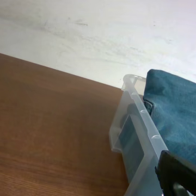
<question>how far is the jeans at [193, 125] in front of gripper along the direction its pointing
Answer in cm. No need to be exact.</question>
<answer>16 cm</answer>
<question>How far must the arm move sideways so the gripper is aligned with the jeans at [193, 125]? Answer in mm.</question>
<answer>right 189 mm</answer>
